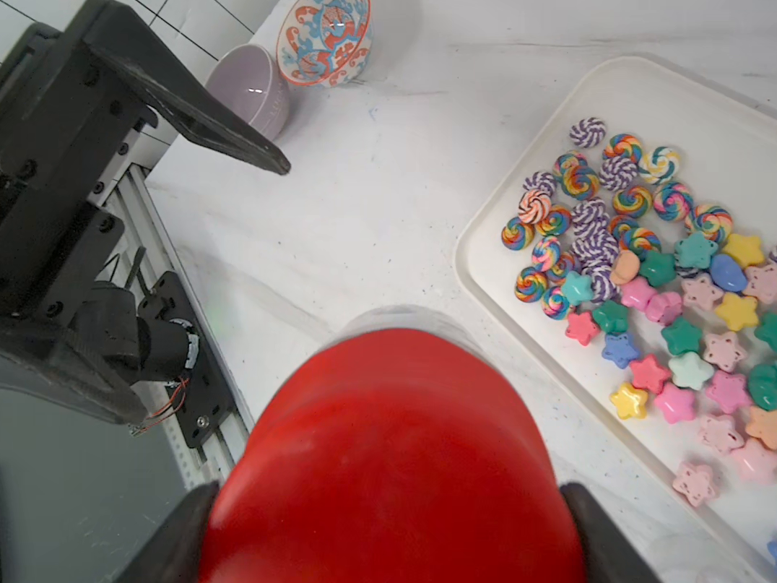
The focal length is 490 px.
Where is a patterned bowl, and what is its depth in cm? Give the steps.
Position in the image: (326, 29)
Edge pixels: (280, 30), (370, 30)
Span in pixels = 370 - 280 = 90 px
Actual span ≈ 10.4 cm
Depth = focal length · actual span / span in pixels = 490 · 10.4 / 90 = 56.6 cm
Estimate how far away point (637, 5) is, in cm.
40.5
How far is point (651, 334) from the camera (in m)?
0.343
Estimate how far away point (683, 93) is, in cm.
36.8
